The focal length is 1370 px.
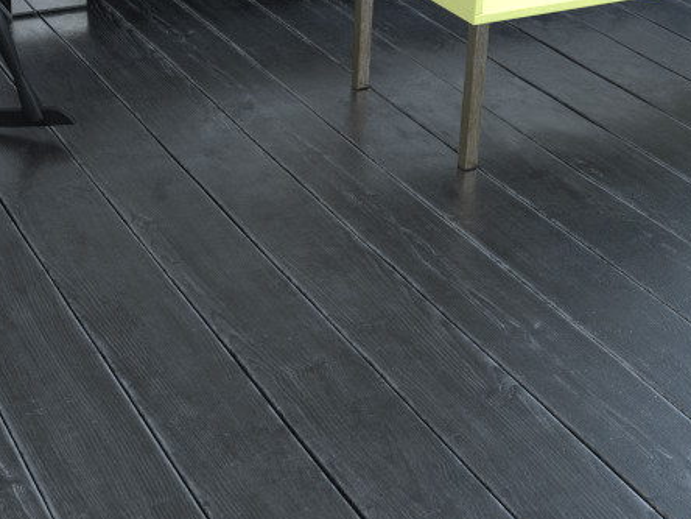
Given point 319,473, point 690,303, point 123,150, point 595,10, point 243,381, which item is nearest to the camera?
point 319,473

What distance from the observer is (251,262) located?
2323 millimetres

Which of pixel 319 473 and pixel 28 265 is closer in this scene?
pixel 319 473

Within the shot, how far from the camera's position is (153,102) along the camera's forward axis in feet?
9.40

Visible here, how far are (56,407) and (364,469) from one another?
0.45 meters

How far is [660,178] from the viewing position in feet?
8.71

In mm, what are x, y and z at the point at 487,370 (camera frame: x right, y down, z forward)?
(213, 162, 2083)

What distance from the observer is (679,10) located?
3.51m

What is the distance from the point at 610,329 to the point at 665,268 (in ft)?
0.75

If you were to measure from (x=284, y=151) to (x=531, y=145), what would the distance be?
0.50 metres

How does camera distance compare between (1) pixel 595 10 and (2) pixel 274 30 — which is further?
(1) pixel 595 10

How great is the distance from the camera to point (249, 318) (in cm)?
218

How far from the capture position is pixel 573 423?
1.98 metres

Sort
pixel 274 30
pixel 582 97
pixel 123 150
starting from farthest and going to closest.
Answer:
pixel 274 30 > pixel 582 97 > pixel 123 150

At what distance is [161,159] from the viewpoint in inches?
104

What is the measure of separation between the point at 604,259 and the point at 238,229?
637mm

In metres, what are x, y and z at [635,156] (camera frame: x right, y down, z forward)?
(0.58, -0.21, 2.74)

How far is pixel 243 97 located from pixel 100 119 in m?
0.31

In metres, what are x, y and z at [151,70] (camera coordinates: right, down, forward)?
(-0.43, -0.42, 3.01)

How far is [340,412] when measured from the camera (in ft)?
6.49

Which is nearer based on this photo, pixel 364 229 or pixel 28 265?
pixel 28 265

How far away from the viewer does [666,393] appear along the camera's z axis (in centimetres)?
205

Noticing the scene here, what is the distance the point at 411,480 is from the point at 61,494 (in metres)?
0.45
